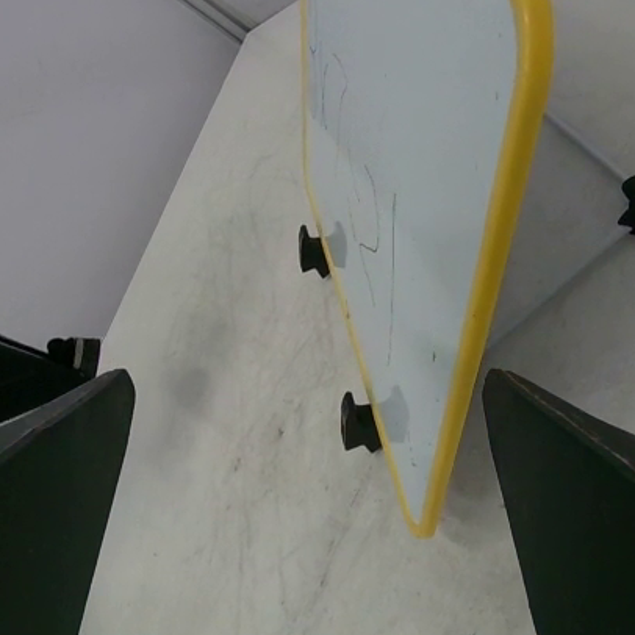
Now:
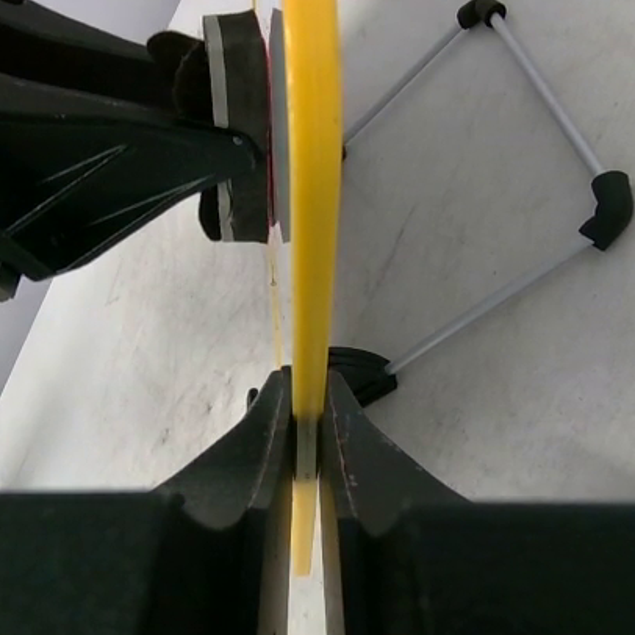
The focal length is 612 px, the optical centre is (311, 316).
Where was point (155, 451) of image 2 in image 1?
[227, 479]
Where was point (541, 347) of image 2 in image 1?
[586, 334]
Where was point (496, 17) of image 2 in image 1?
hidden
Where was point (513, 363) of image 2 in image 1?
[564, 350]
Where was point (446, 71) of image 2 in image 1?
hidden
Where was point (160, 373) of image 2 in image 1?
[227, 411]
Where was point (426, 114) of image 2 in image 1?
hidden
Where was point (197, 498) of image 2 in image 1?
on the gripper
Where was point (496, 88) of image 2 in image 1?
hidden
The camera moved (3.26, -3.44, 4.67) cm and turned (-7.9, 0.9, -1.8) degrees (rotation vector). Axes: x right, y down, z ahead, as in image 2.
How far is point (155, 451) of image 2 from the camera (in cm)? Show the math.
Same point in image 1: (227, 479)
Lens distortion: small
Corrected for the turn = (227, 479) rotated by (7.9, -0.9, 1.8) degrees = (216, 389)
Shift in y = 389 - 451 = -62 px
Pixels from centre = 389 - 316 = 73 px
Depth = (focal length * move down - pixels from centre * move ahead) / shift = (612 * (-3.44) - 73 * 4.67) / (-62) = (-2105.28 - 340.91) / (-62) = -2446.19 / (-62) = 39.5 cm
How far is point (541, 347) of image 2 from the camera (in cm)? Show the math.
Same point in image 1: (586, 334)
Lens distortion: small
Corrected for the turn = (586, 334) rotated by (7.9, -0.9, 1.8) degrees = (576, 258)
Shift in y = 258 - 347 = -89 px
Pixels from centre = 258 - 316 = -58 px
Depth = (focal length * move down - pixels from centre * move ahead) / shift = (612 * (-3.44) - (-58) * 4.67) / (-89) = (-2105.28 - (-270.86)) / (-89) = -1834.42 / (-89) = 20.6 cm
